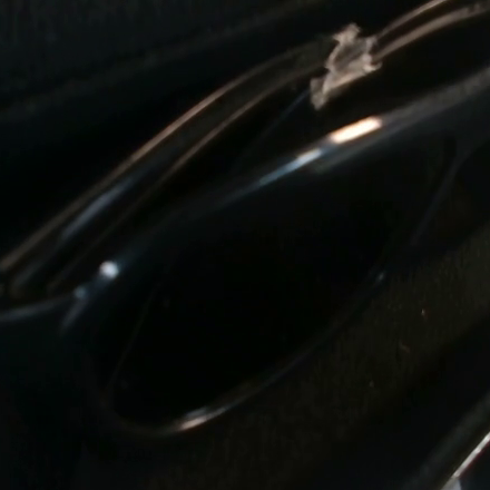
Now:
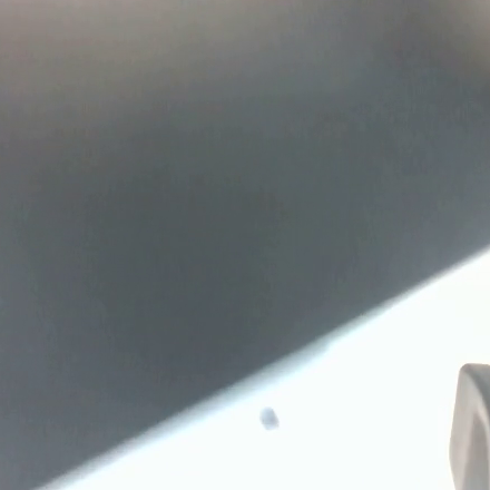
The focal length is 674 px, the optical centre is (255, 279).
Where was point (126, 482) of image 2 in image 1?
out of view
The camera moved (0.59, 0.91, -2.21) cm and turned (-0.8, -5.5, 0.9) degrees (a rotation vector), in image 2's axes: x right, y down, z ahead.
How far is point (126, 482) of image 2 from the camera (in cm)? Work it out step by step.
Match in image 1: out of view, so can't triangulate
Depth: about 10.8 cm
